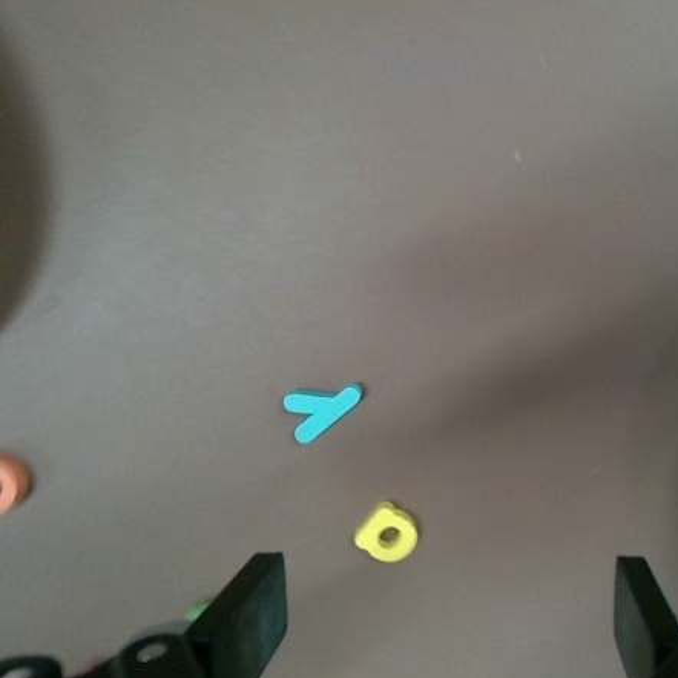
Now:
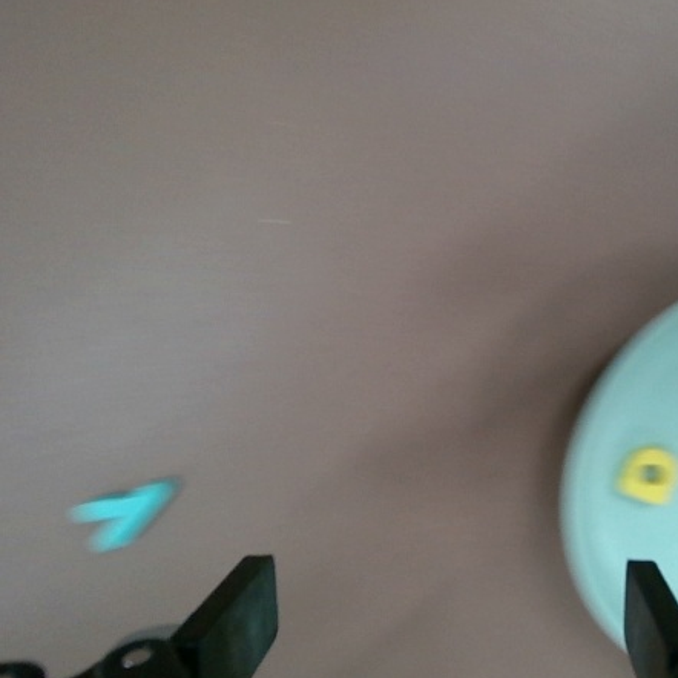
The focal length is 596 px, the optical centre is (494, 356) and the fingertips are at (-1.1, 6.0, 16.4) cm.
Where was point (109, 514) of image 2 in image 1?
[308, 409]
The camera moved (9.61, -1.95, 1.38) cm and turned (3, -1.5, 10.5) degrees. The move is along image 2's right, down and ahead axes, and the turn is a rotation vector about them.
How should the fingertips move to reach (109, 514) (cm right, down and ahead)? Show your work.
Same point in image 1: (308, 409)
Lens distortion: small
With the camera's turn undone = (308, 409) rotated by (-3, 1.5, -10.5) degrees = (339, 472)
Parallax in x = 339 − 109 = 230 px
Pixels from centre = 339 − 494 = -155 px
Depth = (focal length × move right − pixels from centre × move ahead) / parallax = (596 × 9.61 − (-155) × 1.38) / 230 = (5727.56 − (-213.9)) / 230 = 5941.46 / 230 = 25.8 cm
Right of the camera ≈ -16.9 cm
Down from the camera ≈ 6.9 cm
From the fingertips = (right, down, depth) − fingertips = (-16.9, 6.9, 25.8) − (-1.1, 6.0, 16.4) = (-15.8, 0.9, 9.4) cm
Is that point where the fingertips would close? no
